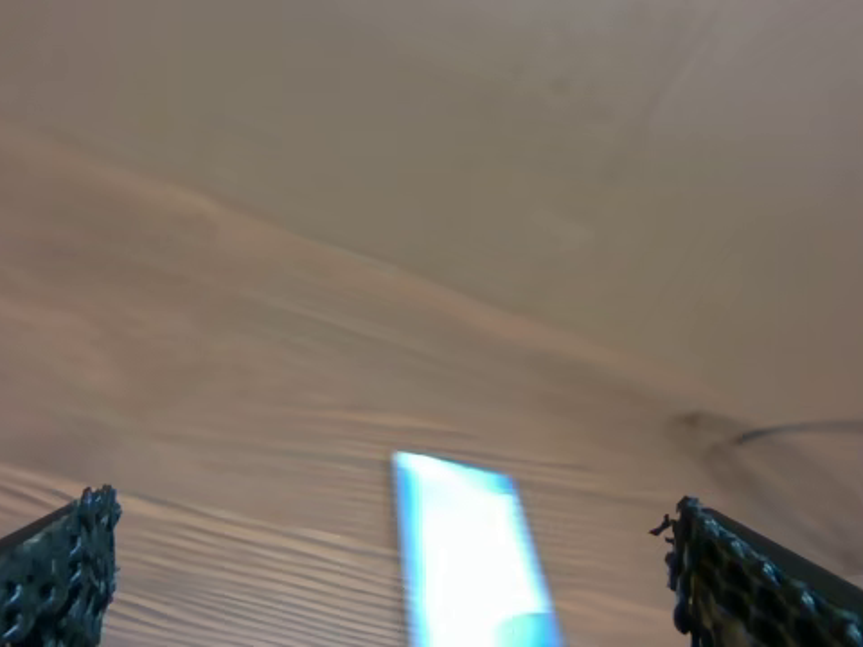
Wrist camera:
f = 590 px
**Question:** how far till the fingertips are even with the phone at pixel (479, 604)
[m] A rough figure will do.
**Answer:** around 0.14 m

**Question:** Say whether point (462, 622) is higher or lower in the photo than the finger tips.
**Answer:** lower

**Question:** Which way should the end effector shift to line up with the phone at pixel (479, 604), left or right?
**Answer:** right

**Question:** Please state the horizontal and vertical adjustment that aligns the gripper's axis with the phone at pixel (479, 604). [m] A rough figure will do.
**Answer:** right: 0.04 m, down: 0.19 m

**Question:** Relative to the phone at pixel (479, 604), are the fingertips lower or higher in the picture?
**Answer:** higher

